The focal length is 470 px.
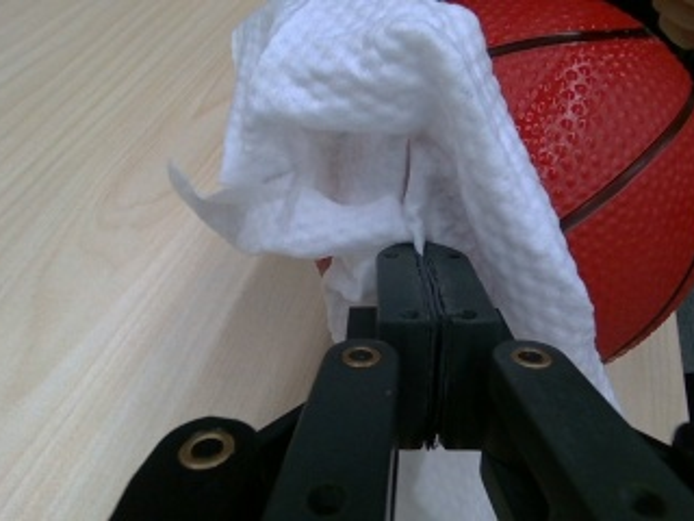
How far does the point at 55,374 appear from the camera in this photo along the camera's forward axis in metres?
0.175

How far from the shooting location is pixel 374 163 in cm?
11.3

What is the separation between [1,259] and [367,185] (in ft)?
0.555

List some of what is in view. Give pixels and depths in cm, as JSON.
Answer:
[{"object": "wipe", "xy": [354, 131], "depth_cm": 10.4}, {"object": "ball", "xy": [614, 131], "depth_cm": 12.4}]

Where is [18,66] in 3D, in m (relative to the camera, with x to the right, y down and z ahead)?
(-0.182, -0.108, 0.273)

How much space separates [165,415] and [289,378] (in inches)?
1.74

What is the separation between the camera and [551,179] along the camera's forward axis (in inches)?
4.85

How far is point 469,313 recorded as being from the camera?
3.21 inches

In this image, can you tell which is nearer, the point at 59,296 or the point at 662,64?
the point at 662,64

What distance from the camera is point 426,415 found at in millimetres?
81

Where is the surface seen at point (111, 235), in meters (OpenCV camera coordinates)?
(-0.102, -0.011, 0.212)

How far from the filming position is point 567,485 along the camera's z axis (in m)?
0.047

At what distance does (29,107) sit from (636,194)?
28.4 centimetres

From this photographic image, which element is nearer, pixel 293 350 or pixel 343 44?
pixel 343 44

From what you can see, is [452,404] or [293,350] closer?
[452,404]

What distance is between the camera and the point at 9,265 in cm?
20.0

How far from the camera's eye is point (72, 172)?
0.231m

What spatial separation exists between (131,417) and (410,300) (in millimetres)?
129
